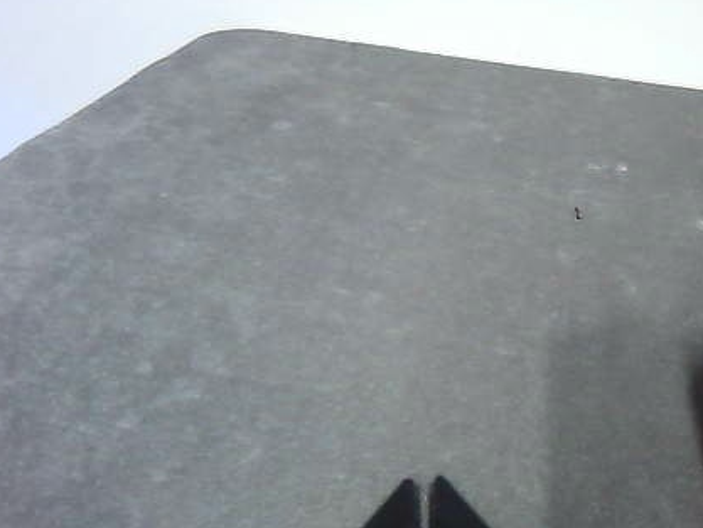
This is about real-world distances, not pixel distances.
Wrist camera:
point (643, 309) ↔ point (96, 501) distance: 0.266 m
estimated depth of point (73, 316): 0.362 m
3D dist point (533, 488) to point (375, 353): 0.099 m
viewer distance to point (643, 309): 0.379 m
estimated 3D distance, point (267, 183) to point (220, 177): 0.029 m
